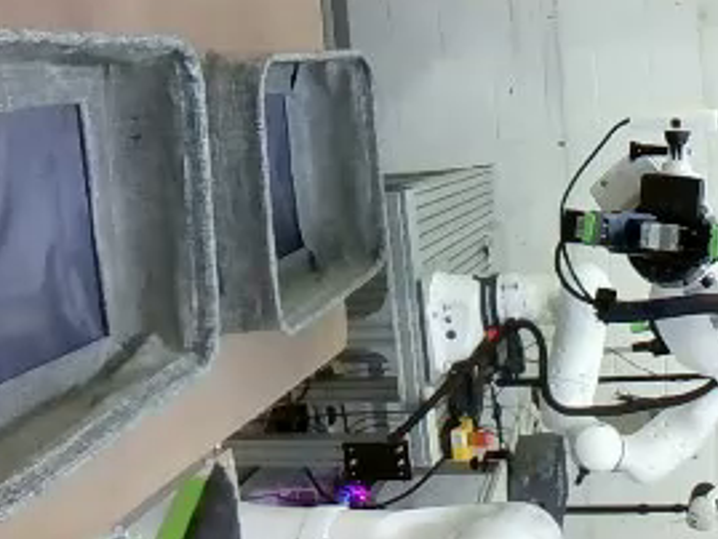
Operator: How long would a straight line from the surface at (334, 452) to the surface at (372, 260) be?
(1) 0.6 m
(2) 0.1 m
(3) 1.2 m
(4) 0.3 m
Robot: 3
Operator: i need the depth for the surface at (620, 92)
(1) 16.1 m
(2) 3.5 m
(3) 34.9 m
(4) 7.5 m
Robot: 2
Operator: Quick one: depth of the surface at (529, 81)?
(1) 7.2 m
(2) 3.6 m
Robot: 2
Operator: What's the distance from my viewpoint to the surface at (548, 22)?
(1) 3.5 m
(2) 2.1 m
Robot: 1
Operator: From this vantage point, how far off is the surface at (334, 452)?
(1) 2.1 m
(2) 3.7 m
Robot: 1
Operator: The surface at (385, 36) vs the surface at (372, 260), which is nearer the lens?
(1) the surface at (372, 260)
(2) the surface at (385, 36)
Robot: 1
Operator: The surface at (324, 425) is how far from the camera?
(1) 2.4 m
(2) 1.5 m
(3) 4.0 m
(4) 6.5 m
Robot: 1
